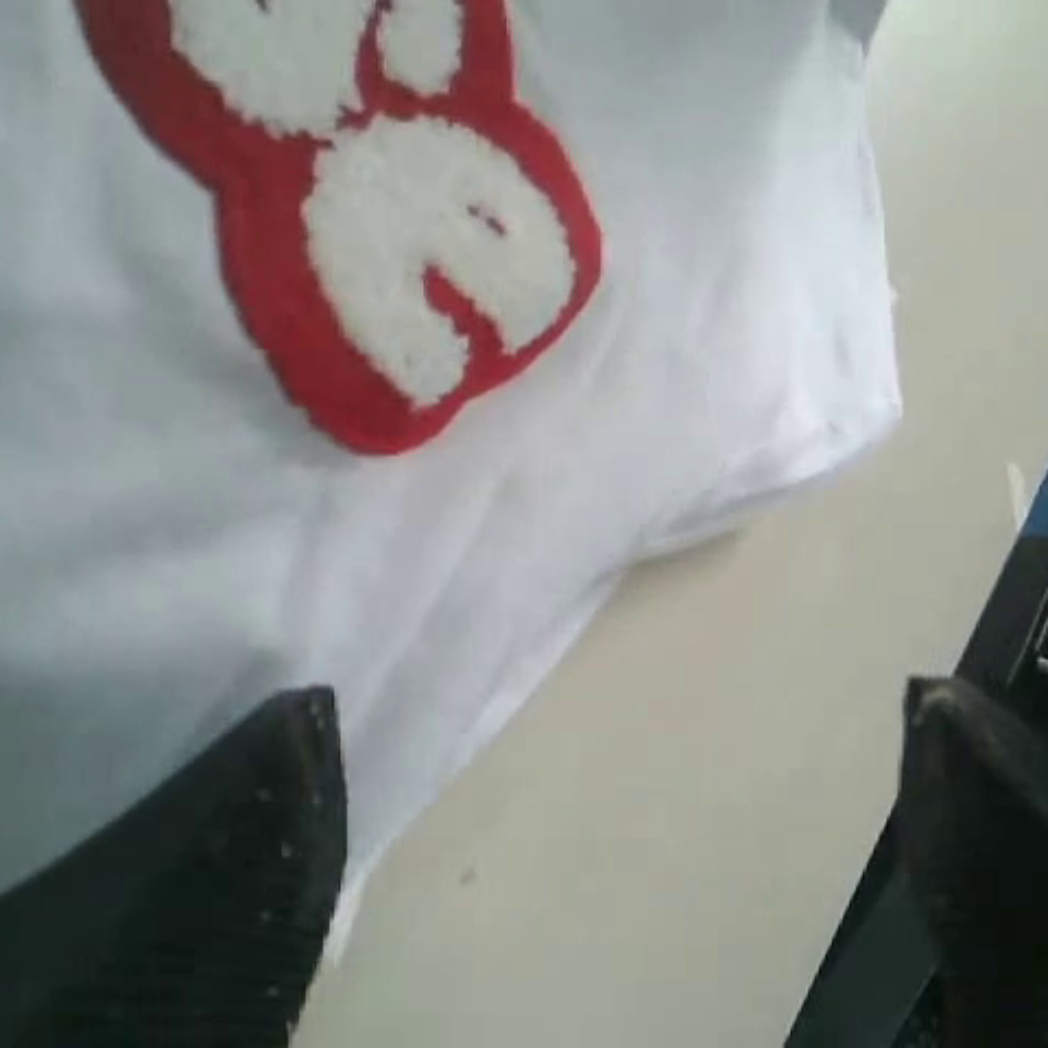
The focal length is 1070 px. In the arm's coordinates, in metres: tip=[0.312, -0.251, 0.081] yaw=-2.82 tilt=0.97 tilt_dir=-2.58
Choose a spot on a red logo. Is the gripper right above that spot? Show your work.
Red logo: at (407, 228)
Where the gripper would land: (161, 624)
Error right in the picture ≈ 0.043 m
Error up in the picture ≈ 0.063 m
Picture right, in the arm's axes = (cos(yaw), sin(yaw)) = (cos(-2.82), sin(-2.82)) = (-0.949, -0.316)
Picture up, in the arm's axes = (-sin(yaw), cos(yaw)) = (0.316, -0.949)
Move = error right × picture right + error up × picture up = 0.043 × (-0.949, -0.316) + 0.063 × (0.316, -0.949) = (-0.021, -0.073) m
Target = tip + move = (0.312, -0.251) + (-0.021, -0.073) = (0.291, -0.324) m
Distance to move = √((-0.021)² + (-0.073)²) = 0.076 m
Lined up (within 0.02 m)? 0.076 ≥ 0.02, so no
